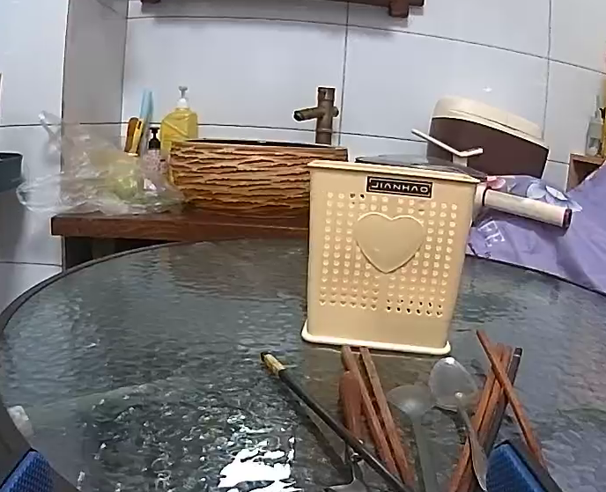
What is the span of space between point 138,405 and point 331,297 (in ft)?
0.63

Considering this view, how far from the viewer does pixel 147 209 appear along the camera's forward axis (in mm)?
1054

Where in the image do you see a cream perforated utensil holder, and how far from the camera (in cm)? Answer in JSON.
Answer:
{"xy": [388, 260], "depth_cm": 44.9}

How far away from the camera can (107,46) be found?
1225 millimetres

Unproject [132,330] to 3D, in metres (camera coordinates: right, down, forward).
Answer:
(-0.156, 0.076, 0.475)

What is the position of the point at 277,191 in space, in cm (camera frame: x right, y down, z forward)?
(-4.9, -10.5, 103.7)

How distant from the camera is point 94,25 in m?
1.12

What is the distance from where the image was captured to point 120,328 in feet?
1.57

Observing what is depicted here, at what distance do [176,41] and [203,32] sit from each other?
0.08 m

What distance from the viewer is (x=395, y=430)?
32.3 cm

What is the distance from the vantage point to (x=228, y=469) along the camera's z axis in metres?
0.29

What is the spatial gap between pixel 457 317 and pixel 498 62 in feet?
3.58

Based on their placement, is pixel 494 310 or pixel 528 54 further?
pixel 528 54

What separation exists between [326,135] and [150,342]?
989mm

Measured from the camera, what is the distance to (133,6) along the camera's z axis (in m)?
1.33

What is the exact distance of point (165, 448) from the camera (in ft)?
0.98

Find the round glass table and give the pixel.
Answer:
[132, 341]

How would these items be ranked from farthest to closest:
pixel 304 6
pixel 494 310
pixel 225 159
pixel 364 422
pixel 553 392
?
pixel 304 6 > pixel 225 159 > pixel 494 310 > pixel 553 392 > pixel 364 422

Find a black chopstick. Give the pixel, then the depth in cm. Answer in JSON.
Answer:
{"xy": [343, 435], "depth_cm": 31.8}

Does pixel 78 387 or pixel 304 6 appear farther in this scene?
pixel 304 6
